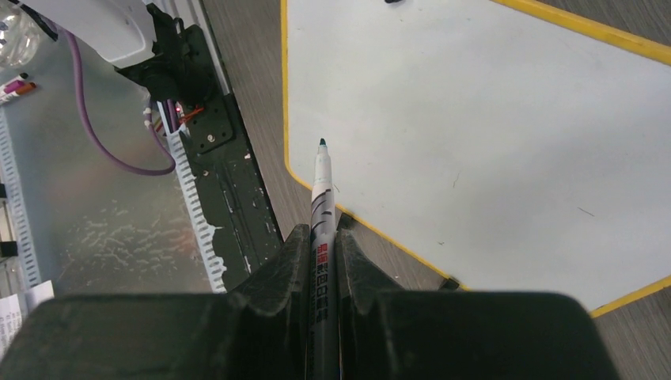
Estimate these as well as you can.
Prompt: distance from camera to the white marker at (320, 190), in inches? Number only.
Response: 6.0

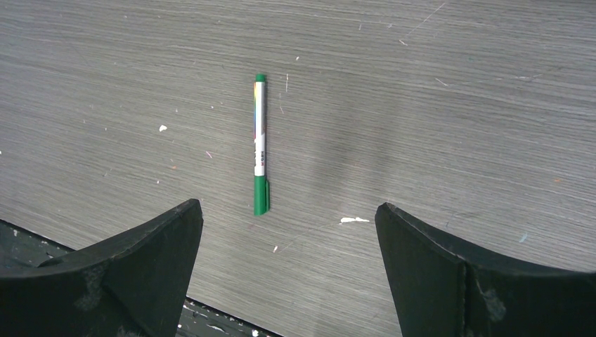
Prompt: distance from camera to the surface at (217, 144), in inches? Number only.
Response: 12.8

